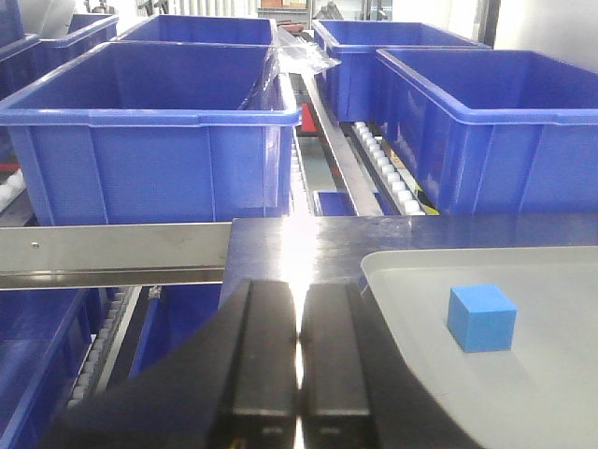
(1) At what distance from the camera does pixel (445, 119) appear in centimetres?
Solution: 60.5 centimeters
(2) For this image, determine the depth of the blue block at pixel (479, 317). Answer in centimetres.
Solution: 31.9 centimeters
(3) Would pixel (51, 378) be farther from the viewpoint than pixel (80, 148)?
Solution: Yes
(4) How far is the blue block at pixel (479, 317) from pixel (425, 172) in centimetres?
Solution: 38.7 centimeters
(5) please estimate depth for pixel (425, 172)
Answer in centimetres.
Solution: 68.0 centimeters
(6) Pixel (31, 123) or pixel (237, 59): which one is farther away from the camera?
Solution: Pixel (237, 59)
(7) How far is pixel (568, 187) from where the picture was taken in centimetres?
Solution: 61.4 centimeters
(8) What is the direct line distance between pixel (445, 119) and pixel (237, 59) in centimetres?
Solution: 45.1 centimeters
